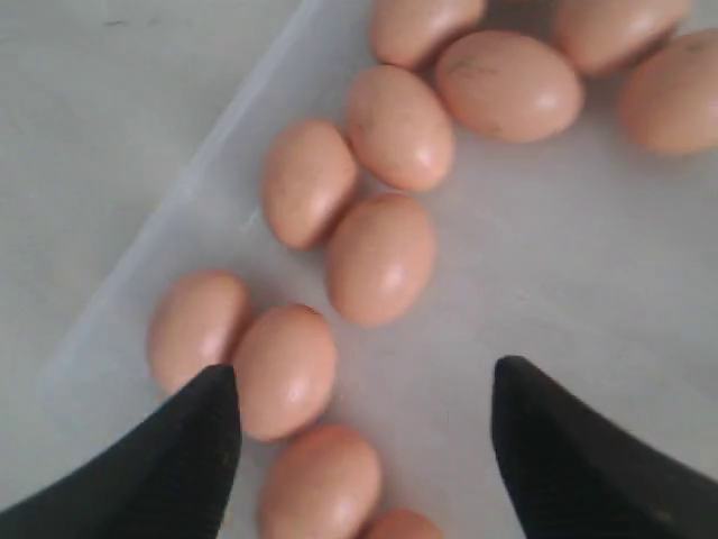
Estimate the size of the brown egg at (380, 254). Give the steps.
Real span ≈ 5.3 cm
Edges: (380, 195), (380, 323)
Apparent span = 323 − 195 = 128 px
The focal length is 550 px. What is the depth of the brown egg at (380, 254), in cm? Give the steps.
Depth = focal length × real span / apparent span = 550 × 5.3 / 128 = 22.8 cm
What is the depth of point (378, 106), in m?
0.227
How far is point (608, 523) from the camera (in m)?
0.070
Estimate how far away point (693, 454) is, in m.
0.219
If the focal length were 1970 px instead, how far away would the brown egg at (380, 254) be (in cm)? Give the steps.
Depth = focal length × real span / apparent span = 1970 × 5.3 / 128 = 81.6 cm
